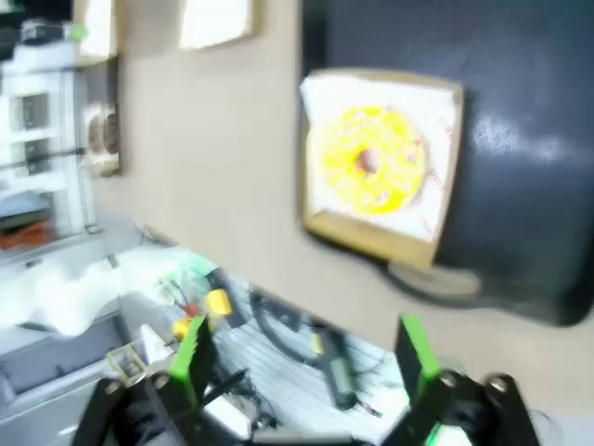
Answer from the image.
The distance from the camera to the yellow donut seen at 371,161 is 0.255 metres.
The straight-line distance between the yellow donut seen at 371,161 and the surface at 273,305 is 0.467 metres.
Between the surface at 340,323 and the surface at 532,286, the object deeper in the scene is the surface at 340,323.
The surface at 273,305 sits 0.661 metres from the camera.
Looking through the camera, the surface at 135,326 is about 3.563 metres away.
Seen from the camera, the surface at 106,163 lies at a depth of 0.651 metres.
Out of the surface at 556,45 and the surface at 345,319, the one further from the camera is the surface at 345,319.
